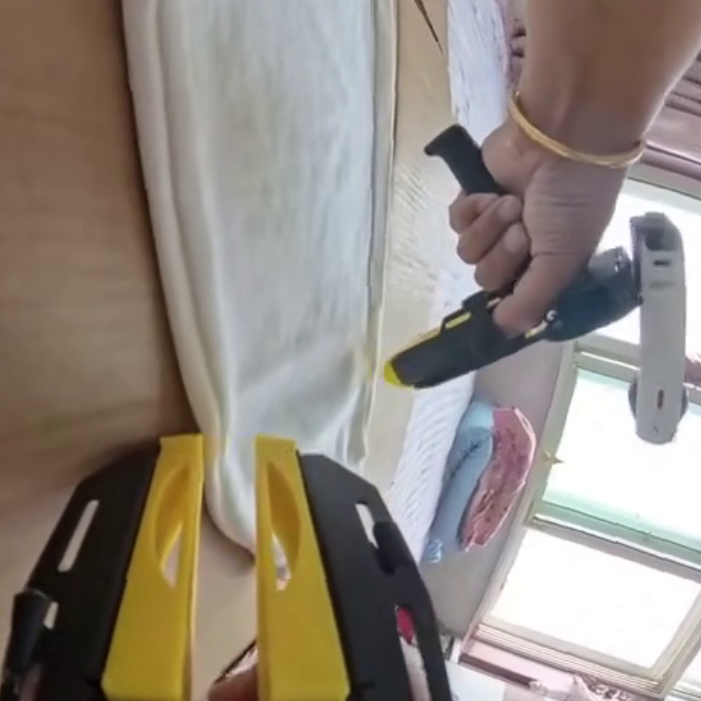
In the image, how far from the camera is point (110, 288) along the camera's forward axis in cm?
15.1

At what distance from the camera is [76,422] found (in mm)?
141

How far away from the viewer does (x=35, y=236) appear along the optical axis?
0.117 m

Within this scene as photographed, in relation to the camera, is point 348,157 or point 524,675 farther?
point 524,675

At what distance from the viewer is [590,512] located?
2.478 meters

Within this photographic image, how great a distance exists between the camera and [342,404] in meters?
0.390

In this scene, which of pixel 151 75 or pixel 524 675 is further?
pixel 524 675

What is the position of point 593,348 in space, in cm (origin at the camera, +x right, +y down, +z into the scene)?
(145.0, -6.9, 242.6)

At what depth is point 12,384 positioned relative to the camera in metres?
0.114

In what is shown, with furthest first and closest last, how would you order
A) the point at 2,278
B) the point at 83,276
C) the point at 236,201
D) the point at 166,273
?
the point at 236,201 > the point at 166,273 > the point at 83,276 > the point at 2,278

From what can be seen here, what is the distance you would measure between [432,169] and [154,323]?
0.578 metres

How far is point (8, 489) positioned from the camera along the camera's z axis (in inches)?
4.42

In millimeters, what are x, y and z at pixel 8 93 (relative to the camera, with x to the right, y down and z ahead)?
(-100, -92, 98)

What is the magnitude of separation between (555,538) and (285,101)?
9.713 ft

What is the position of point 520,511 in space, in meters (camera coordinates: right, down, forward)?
(1.053, 0.889, 2.393)

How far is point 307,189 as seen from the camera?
11.16 inches

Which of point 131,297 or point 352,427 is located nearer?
point 131,297

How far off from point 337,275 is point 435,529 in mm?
1779

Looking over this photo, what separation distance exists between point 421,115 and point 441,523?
1.705 meters

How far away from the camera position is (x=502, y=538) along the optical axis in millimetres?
2394

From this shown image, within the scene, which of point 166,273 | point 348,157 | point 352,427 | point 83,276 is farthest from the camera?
point 352,427

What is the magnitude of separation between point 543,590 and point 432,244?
2.813 m

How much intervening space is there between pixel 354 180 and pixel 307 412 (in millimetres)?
197
